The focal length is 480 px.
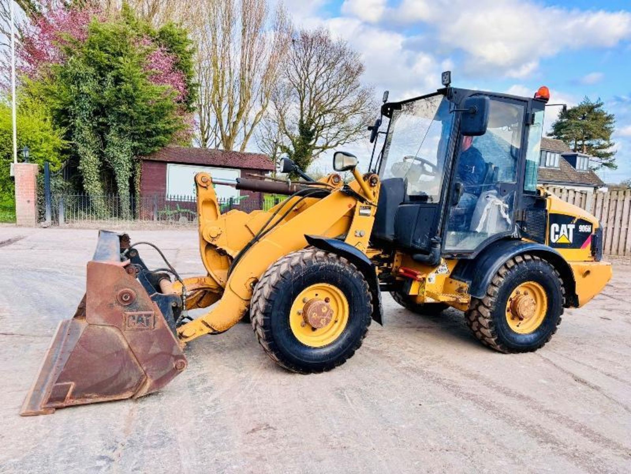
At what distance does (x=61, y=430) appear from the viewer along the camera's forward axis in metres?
2.88

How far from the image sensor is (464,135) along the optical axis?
419cm

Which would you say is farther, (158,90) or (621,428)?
(158,90)

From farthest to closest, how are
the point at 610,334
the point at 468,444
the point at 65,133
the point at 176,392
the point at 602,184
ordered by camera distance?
the point at 602,184 > the point at 65,133 > the point at 610,334 > the point at 176,392 > the point at 468,444

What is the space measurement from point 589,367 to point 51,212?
15.9 metres

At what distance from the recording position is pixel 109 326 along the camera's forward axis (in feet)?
10.3

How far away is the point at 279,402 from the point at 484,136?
3.01 metres

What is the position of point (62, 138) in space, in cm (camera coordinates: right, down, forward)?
(-900, -351, 1709)

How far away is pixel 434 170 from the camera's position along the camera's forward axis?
450cm

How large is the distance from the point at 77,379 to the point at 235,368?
1264 mm

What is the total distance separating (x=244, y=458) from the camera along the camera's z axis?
2686mm

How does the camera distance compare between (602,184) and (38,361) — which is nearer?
(38,361)

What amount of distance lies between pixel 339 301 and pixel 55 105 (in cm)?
1626

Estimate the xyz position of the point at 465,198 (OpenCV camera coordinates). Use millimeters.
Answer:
(1399, -360, 4480)

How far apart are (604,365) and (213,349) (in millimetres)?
3651

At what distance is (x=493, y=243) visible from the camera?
4688 millimetres

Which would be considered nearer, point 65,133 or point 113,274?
point 113,274

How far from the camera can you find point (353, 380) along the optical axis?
3.85 m

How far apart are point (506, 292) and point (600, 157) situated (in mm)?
48270

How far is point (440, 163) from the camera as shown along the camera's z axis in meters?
4.43

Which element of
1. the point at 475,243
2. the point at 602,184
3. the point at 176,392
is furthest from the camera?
the point at 602,184

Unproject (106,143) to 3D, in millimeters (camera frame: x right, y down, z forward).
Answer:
(-7592, -3399, 17469)

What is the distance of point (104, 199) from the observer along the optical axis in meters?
17.5
